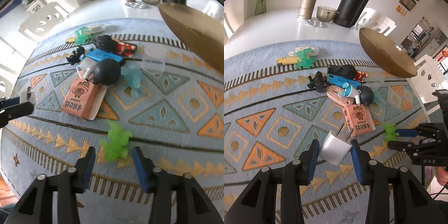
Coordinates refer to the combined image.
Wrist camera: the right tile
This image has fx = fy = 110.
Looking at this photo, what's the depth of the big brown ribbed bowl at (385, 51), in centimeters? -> roughly 39.3 cm
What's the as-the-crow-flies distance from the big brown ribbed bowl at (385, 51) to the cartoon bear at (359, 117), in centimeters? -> roughly 40.1 cm
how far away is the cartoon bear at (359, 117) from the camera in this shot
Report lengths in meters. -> roughly 0.184 m
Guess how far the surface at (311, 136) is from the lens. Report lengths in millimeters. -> roughly 164 mm
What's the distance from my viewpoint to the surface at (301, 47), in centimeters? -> roughly 21.7 cm
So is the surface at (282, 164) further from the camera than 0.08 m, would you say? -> yes
